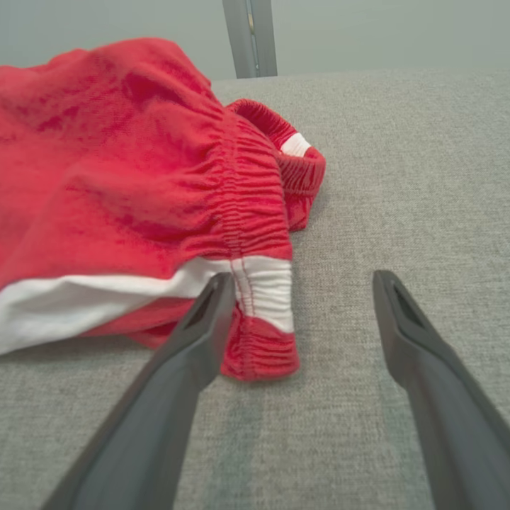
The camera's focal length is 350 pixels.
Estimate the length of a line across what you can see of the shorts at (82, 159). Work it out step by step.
True span ≈ 10.3 cm
Endpoints: (71, 337), (89, 50)
Span in pixels = √((89 − 71)² + (337 − 50)²) = 288 px
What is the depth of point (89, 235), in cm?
10.8
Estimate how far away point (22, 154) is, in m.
0.145
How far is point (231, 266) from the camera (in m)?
0.103
